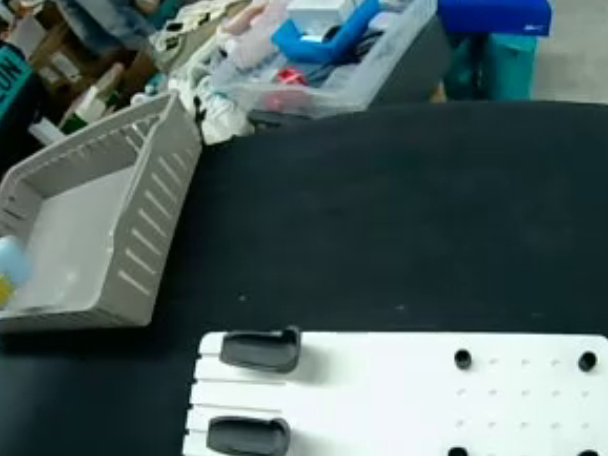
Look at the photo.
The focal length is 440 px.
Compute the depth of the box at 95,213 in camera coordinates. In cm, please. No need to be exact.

52 centimeters.

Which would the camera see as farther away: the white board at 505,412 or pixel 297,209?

Pixel 297,209, by depth.

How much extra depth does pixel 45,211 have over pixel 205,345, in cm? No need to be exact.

Around 26 centimeters, I think.

